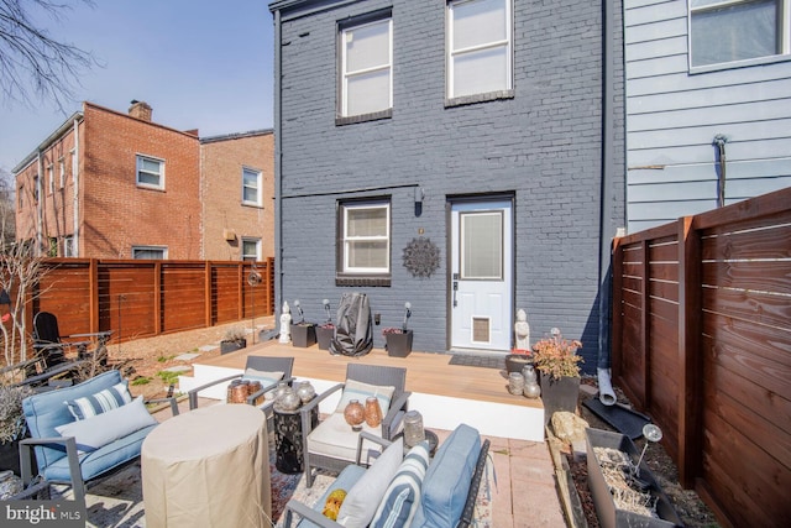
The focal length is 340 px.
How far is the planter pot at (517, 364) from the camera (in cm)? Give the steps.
Edge pixels: (505, 363), (533, 363)
True span: about 33.5 cm
Span in the image = 533 - 505 = 28 px
Depth = focal length * true span / span in the image = 340 * 33.5 / 28 = 406.8 cm
